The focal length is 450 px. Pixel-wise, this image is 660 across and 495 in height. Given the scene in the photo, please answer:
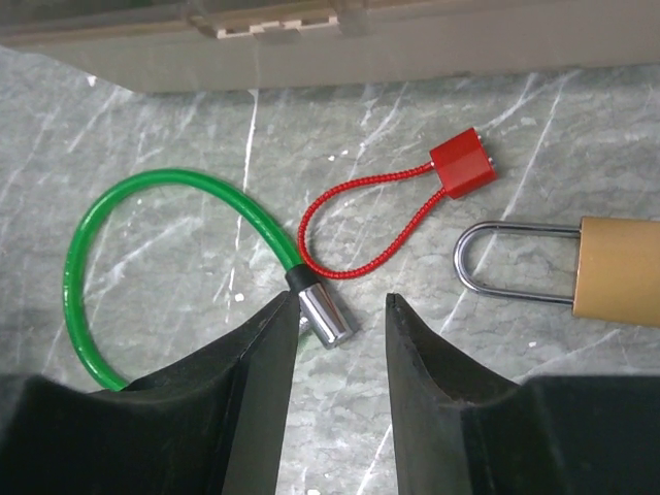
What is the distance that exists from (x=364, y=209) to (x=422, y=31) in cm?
11.9

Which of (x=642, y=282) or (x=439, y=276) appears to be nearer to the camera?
(x=642, y=282)

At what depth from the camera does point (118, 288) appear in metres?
0.38

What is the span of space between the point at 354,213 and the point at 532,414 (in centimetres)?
27.9

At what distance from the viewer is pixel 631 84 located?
9.88 inches

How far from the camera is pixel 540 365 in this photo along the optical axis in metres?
0.25

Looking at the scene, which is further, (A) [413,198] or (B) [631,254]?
(A) [413,198]

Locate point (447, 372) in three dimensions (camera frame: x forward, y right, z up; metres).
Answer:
(0.079, 0.021, -0.022)

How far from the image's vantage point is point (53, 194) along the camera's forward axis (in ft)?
1.39

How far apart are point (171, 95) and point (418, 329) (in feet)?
1.15

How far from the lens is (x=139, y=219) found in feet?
1.25

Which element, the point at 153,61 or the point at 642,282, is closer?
the point at 642,282

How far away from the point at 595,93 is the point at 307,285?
213 millimetres

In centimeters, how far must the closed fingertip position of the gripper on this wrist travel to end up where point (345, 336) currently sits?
14.1

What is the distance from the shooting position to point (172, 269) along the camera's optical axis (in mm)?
361

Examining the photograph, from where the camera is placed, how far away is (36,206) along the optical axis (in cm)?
43.0

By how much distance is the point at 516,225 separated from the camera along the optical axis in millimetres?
259

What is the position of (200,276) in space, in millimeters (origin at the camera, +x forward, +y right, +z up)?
(350, -99, -23)

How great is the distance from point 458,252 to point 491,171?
5.1 cm

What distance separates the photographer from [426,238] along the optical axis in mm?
287

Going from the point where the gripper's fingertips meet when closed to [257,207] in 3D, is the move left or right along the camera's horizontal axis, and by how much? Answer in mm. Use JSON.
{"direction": "left", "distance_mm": 56}

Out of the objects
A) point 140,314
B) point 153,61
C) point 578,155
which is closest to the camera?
point 578,155

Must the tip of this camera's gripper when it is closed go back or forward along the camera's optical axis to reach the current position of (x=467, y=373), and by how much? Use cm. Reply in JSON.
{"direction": "back", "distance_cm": 7.1}

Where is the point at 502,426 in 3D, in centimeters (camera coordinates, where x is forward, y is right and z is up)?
(3.7, 1.5, -1.5)

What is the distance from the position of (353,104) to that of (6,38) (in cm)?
22.2

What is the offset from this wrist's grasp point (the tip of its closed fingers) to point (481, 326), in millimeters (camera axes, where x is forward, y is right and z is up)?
(119, 89, -30)

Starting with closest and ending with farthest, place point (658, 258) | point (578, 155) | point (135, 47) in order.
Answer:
point (658, 258) < point (578, 155) < point (135, 47)
